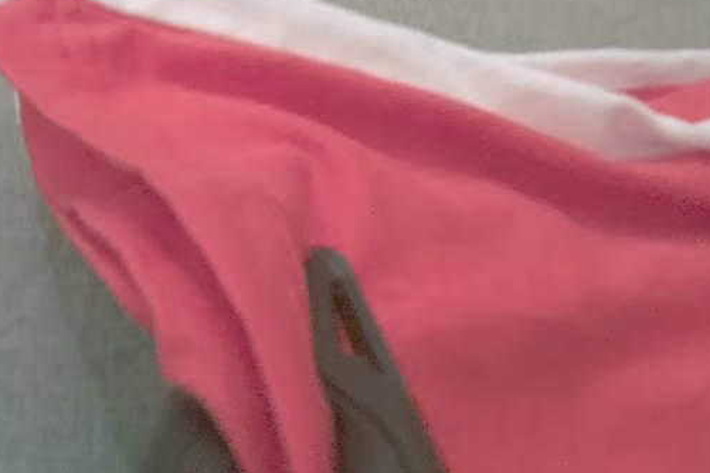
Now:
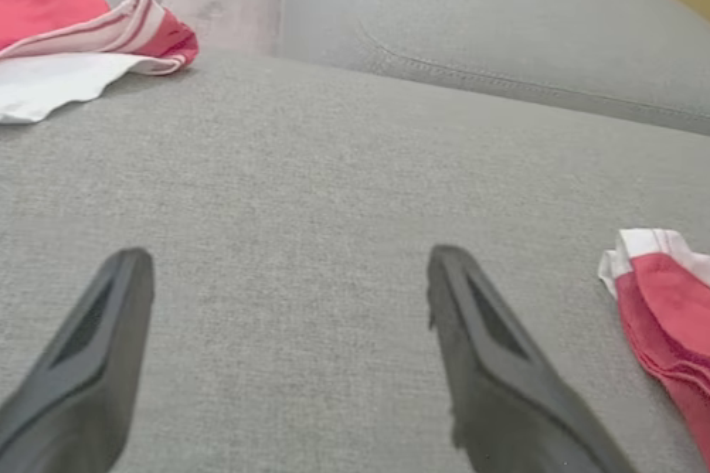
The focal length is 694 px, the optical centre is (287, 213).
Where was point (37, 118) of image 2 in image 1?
out of view
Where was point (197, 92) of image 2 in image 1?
out of view
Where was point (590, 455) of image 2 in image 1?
on the gripper
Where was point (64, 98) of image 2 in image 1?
out of view
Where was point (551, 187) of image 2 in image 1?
out of view
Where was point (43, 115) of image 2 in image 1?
out of view
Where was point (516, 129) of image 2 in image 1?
out of view
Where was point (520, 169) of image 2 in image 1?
out of view
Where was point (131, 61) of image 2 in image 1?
out of view
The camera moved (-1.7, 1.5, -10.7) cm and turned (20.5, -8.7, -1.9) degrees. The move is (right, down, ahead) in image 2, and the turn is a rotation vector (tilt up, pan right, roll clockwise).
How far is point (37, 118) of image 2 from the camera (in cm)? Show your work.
In image 1: out of view, so can't triangulate
Estimated depth ≈ 32.5 cm
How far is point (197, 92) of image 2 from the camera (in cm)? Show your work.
In image 1: out of view, so can't triangulate
Estimated depth ≈ 38.2 cm
